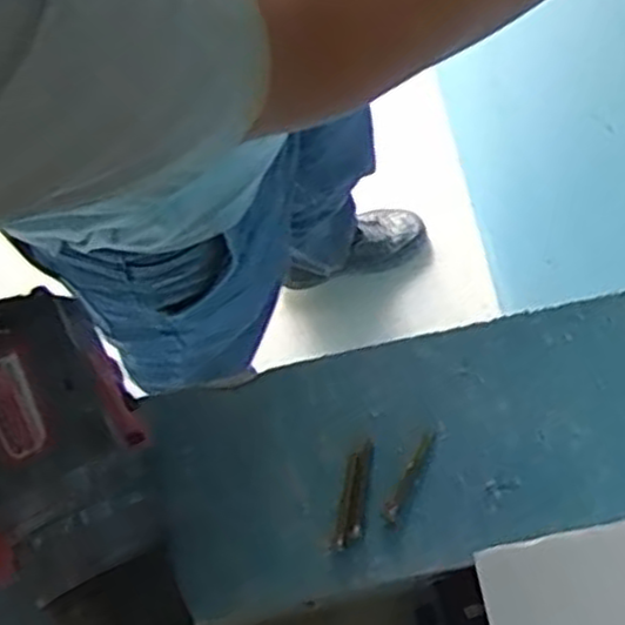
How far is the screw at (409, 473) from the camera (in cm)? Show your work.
Edges: (435, 432), (387, 525)
Actual size ≈ 4.0 cm
Size in pixels = √((435 - 387)² + (525 - 432)²) = 105 px
Focal length ≈ 850 px
Distance = focal length · actual size / size in pixels = 850 · 4.0 / 105 = 32.4 cm
